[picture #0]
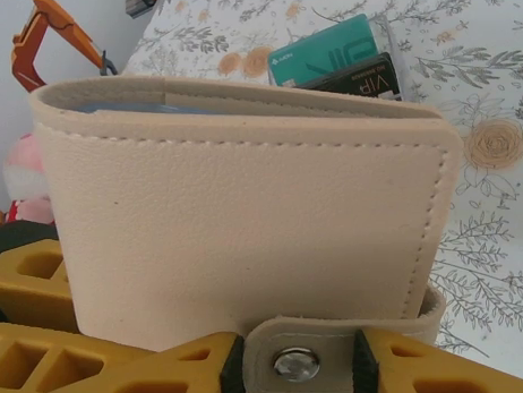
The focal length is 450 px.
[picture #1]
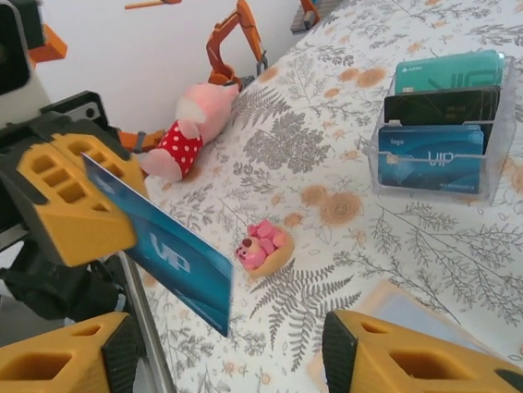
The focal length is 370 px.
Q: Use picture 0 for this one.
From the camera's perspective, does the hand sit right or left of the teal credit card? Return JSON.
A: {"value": "left"}
